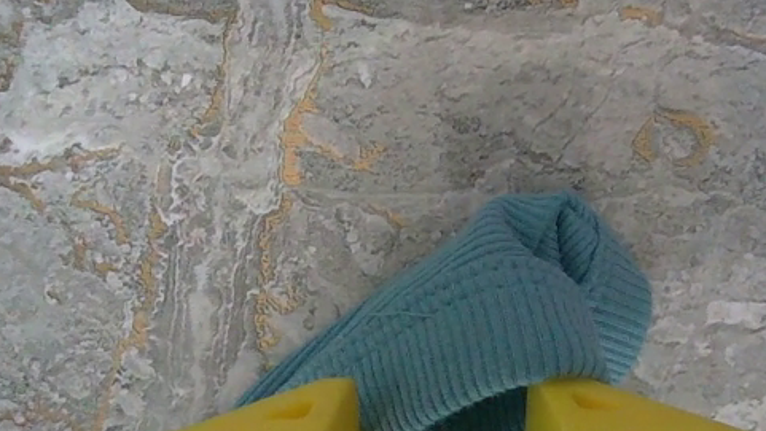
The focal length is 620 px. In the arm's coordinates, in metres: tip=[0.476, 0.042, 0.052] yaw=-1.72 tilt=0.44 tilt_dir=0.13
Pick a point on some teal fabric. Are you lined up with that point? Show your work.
Teal fabric: at (532, 296)
Where the gripper would land: (443, 404)
Offset right in the picture ~ 0.013 m
Offset up in the picture ~ 0.015 m
Picture right, in the arm's axes = (cos(yaw), sin(yaw)) = (cos(-1.72), sin(-1.72)) = (-0.149, -0.989)
Picture up, in the arm's axes = (-sin(yaw), cos(yaw)) = (0.989, -0.149)
Move = offset right * picture right + offset up * picture up = 0.013 * (-0.149, -0.989) + 0.015 * (0.989, -0.149) = (0.013, -0.015) m
Goal = tip + move = (0.476, 0.042) + (0.013, -0.015) = (0.489, 0.027) m
Distance to move = sqrt(0.013**2 + (-0.015)**2) = 0.01985 m
Lined up (within 0.02 m)? 0.01985 < 0.02, so yes
